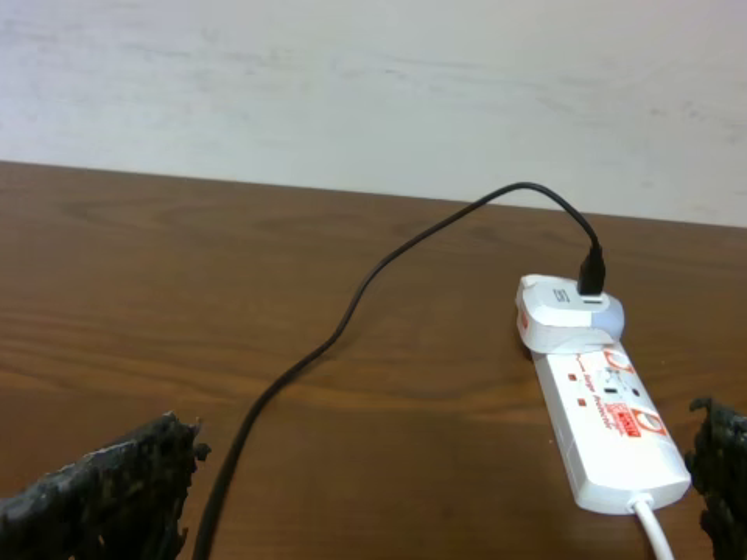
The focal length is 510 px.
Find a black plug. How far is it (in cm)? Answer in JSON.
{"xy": [593, 266], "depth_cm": 35.1}
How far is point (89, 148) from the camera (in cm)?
58.6
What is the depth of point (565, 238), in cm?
55.7
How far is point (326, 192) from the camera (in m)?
0.612
